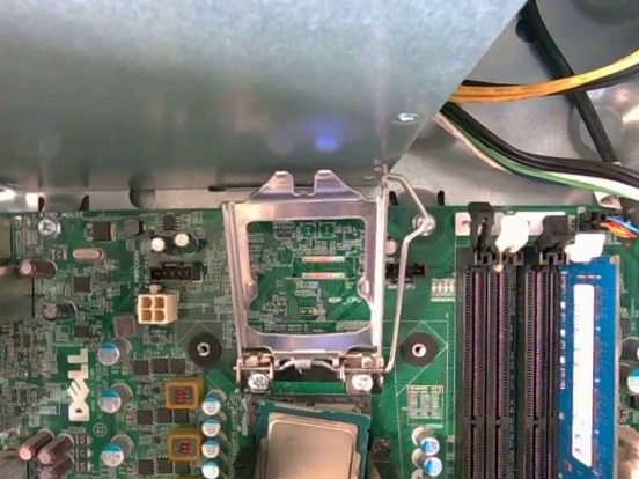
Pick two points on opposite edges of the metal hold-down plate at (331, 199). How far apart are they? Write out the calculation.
Actual size ≈ 4.7 cm
Edges: (231, 276), (384, 273)
Apparent size = √((384 − 231)² + (276 − 273)²) = 153 px
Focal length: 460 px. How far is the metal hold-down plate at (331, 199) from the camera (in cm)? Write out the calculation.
Distance = focal length × actual size ÷ apparent size = 460 × 4.7 ÷ 153 = 14.1 cm
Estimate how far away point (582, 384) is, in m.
0.137
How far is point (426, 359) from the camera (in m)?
0.159
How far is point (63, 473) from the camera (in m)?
0.161
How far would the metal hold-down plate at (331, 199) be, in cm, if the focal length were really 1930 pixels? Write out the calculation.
Distance = focal length × actual size ÷ apparent size = 1930 × 4.7 ÷ 153 = 59.3 cm
